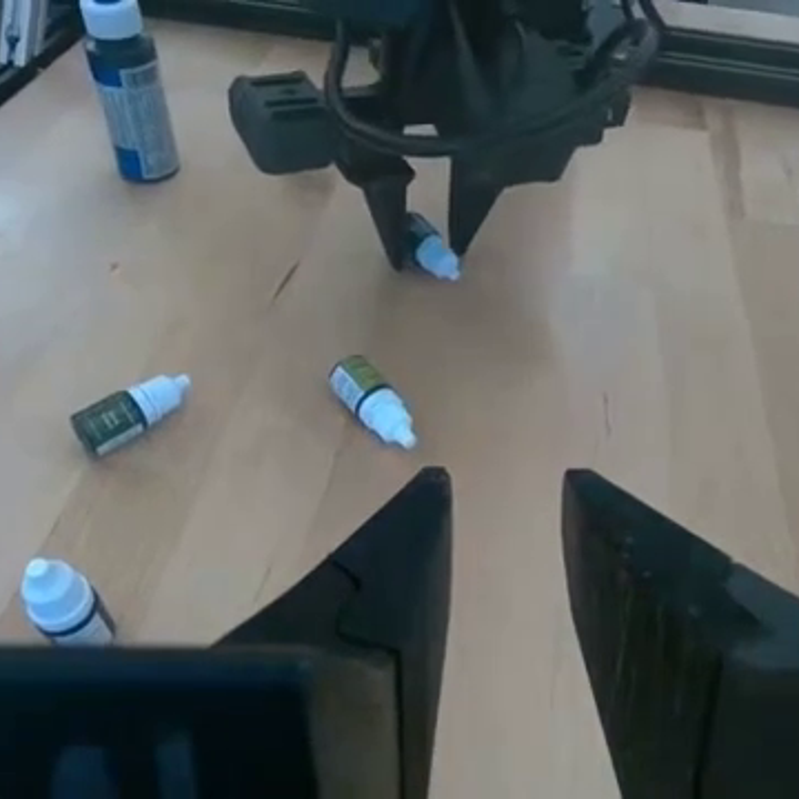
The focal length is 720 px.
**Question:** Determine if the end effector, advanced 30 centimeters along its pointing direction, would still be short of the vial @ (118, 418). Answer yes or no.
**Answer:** No

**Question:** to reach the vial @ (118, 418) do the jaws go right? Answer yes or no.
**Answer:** No

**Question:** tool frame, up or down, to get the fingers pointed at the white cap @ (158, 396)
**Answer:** Shift down.

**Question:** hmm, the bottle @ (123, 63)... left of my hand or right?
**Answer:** Left, as far as I can tell.

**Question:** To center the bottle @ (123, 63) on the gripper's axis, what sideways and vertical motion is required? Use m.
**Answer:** Go 0.172 meters to the left and 0.089 meters up.

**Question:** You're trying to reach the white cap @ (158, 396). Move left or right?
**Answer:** The white cap @ (158, 396)? left.

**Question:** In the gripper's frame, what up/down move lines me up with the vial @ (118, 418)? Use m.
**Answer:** In the gripper frame, the vertical correction needed to align with the vial @ (118, 418) is 0.050 meters down.

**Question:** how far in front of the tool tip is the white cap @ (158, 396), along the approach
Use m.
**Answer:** 0.177 meters more.

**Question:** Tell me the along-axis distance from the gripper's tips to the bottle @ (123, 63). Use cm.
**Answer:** About 30.5 centimeters along the axis.

